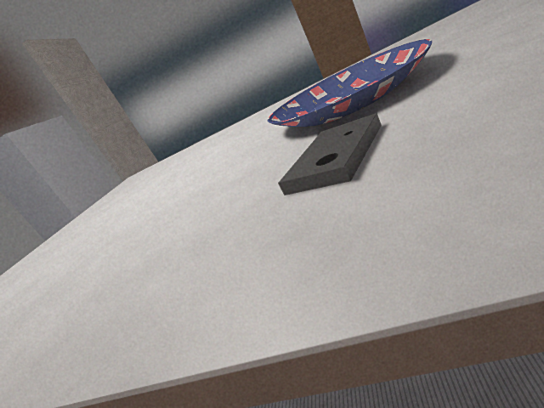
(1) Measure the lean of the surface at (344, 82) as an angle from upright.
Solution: 59°
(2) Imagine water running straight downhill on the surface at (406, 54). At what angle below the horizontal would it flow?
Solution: 34°
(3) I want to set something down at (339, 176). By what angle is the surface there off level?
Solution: 90°
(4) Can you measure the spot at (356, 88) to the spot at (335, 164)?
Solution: 331 millimetres
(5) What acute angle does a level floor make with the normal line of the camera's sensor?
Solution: 21°
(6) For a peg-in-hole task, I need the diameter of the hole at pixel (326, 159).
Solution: 22 millimetres
